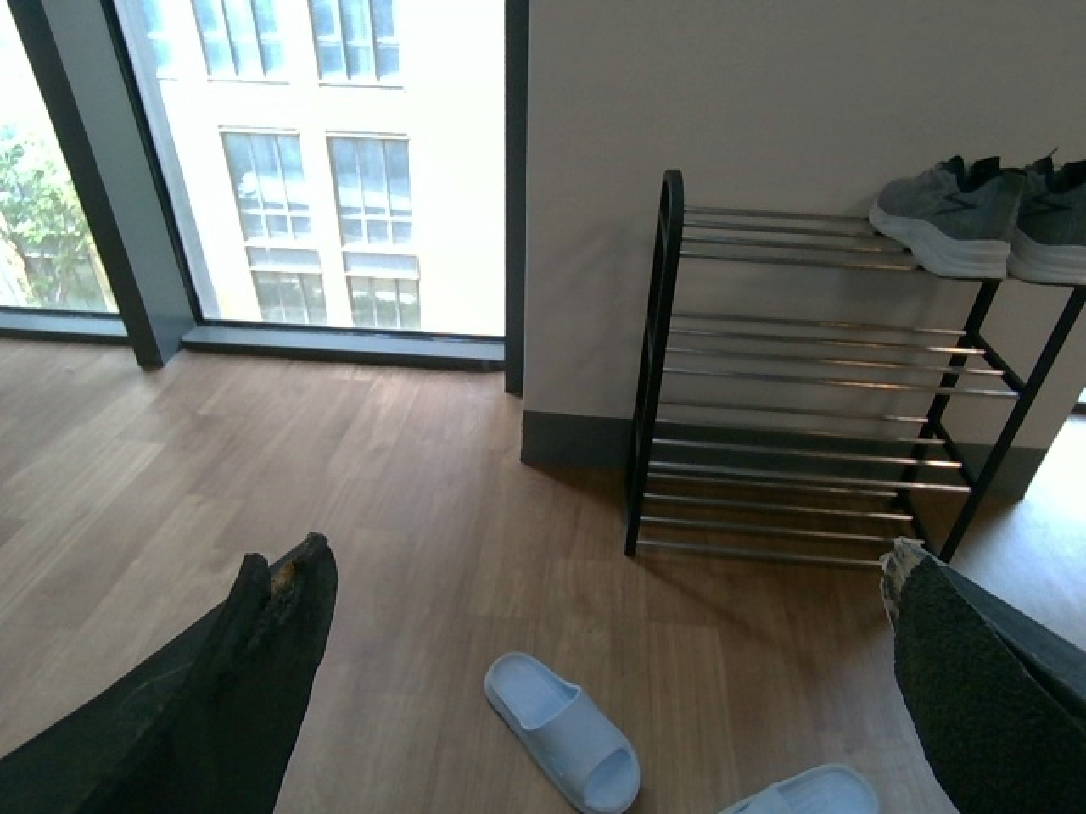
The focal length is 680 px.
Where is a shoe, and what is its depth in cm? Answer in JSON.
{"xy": [952, 212], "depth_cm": 65.9}
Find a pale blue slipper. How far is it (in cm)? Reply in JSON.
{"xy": [564, 730], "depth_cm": 72.8}
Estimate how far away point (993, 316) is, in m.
0.994
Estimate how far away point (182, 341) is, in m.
1.521
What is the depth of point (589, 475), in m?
1.148
